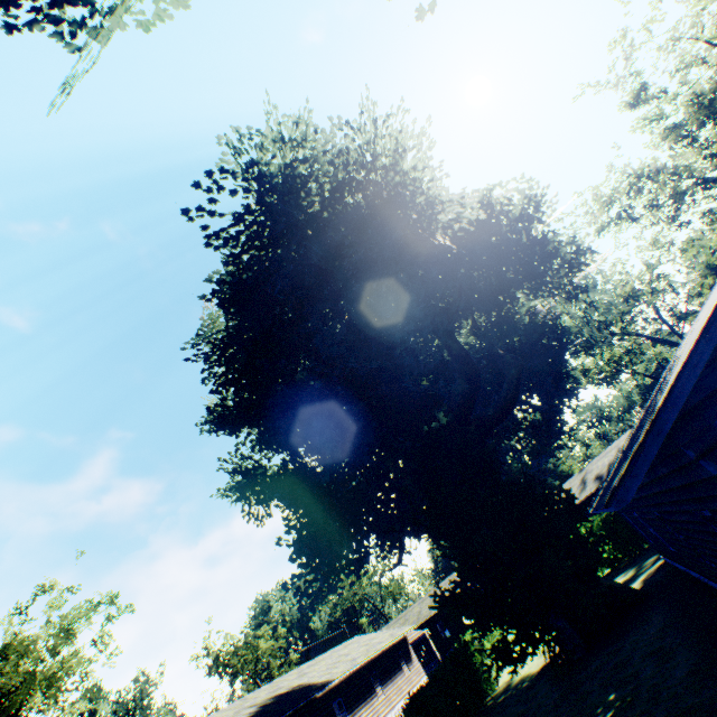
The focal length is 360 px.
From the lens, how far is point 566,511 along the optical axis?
1636 cm

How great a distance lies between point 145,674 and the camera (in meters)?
79.2

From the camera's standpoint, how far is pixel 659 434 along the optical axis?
15.2 feet

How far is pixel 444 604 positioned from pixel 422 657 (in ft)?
107

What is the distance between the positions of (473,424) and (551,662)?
9628 millimetres

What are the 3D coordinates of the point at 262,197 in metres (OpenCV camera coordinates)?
(-3.66, -6.14, 13.70)

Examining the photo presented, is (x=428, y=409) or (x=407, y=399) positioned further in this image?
(x=428, y=409)

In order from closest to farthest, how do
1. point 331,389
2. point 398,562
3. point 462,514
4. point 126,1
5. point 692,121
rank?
1. point 126,1
2. point 462,514
3. point 331,389
4. point 398,562
5. point 692,121

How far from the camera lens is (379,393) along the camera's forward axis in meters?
19.1

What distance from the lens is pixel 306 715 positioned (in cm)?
2103

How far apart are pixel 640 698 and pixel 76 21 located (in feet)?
62.1

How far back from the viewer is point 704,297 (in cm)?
3369

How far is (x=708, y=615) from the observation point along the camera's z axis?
33.7 feet

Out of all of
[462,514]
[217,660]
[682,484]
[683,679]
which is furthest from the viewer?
[217,660]

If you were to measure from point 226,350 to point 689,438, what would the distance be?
21.1 metres

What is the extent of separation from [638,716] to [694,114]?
1176 inches

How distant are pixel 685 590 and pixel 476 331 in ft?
49.8

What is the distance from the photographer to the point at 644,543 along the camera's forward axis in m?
26.0

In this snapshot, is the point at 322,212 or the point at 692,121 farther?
the point at 692,121

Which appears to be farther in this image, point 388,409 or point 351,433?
point 351,433

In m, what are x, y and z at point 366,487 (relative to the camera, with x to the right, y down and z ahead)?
(0.49, 7.58, 21.00)

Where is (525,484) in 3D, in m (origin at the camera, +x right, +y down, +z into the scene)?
(7.47, 5.62, 16.00)

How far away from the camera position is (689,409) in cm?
498
